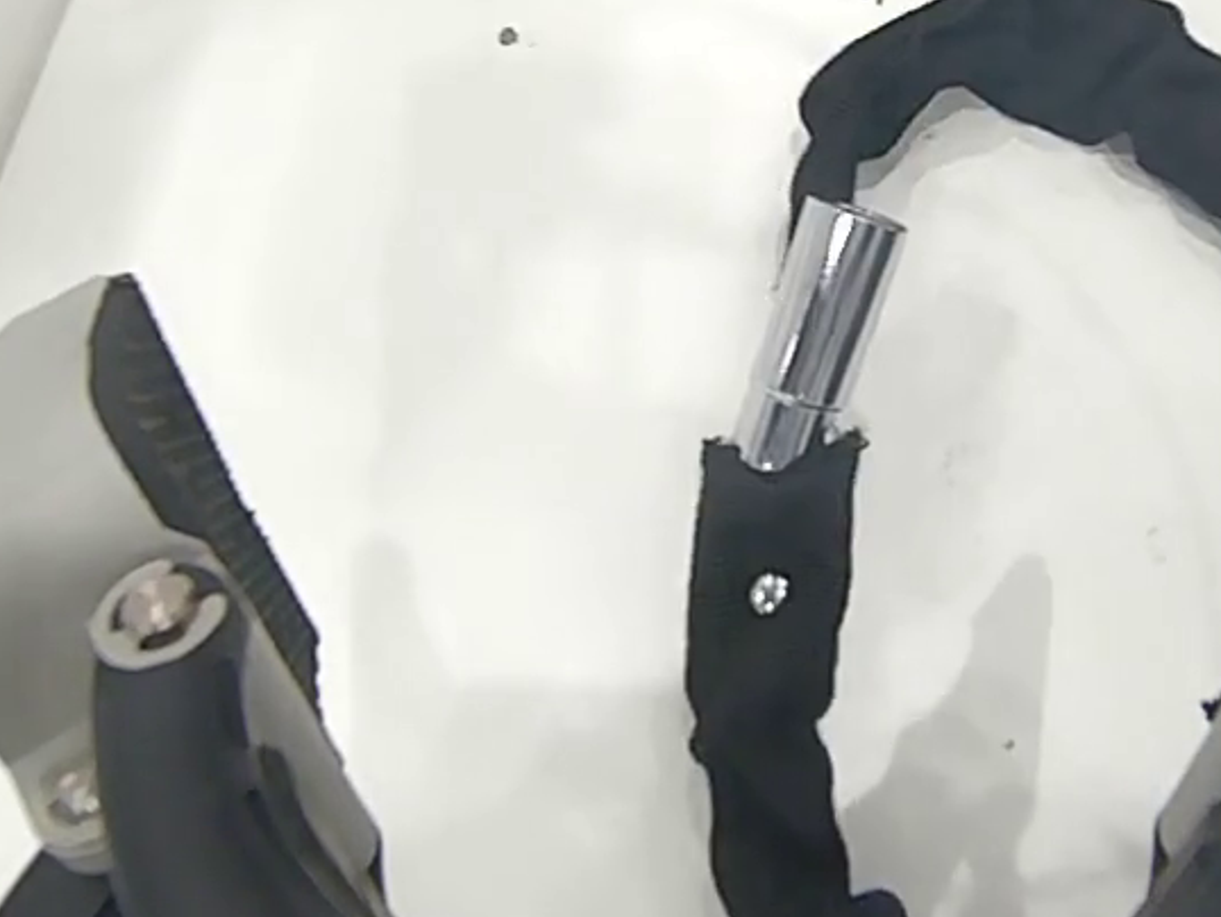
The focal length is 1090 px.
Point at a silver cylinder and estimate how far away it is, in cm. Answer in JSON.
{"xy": [845, 253], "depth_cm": 18.0}
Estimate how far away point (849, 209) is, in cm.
18.1
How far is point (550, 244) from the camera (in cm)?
23.1
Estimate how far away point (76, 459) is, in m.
0.09
